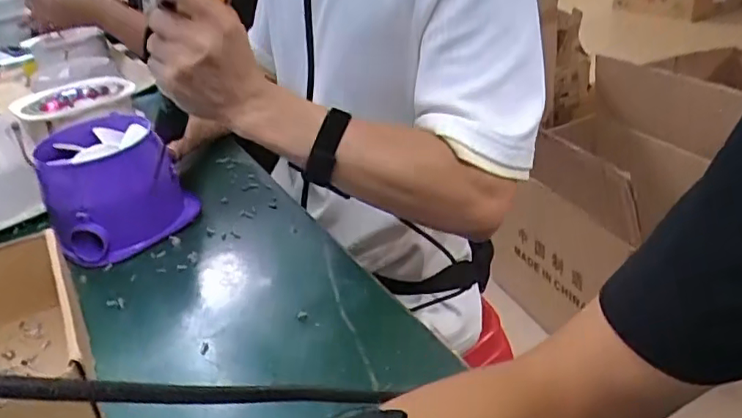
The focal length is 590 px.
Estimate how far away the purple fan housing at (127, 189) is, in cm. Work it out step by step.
Edges: (75, 123), (144, 250)
Physical size ≈ 14.7 cm
Size in pixels = √((144 - 75)² + (250 - 123)²) = 145 px
Distance from the camera = focal length × physical size / size in pixels = 590 × 14.7 / 145 = 59.8 cm
